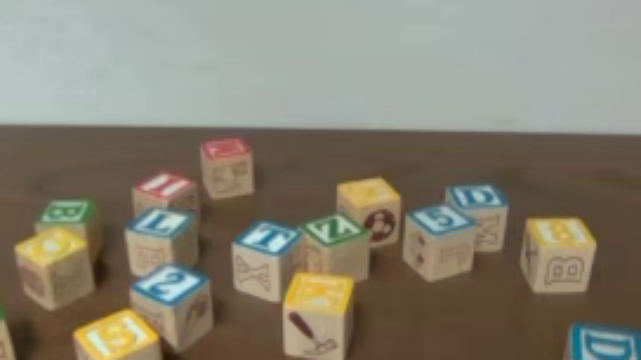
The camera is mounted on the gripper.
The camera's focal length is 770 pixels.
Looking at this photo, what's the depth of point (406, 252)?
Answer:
It's 44.6 centimeters away.
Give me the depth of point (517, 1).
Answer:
The depth is 57.9 centimeters.
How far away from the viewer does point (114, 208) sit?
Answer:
It's 51.2 centimeters away.
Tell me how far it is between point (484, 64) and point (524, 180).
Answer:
It's about 10.3 centimeters.
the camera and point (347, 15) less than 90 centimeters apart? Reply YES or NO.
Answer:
YES
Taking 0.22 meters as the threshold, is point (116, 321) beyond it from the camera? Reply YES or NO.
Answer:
YES
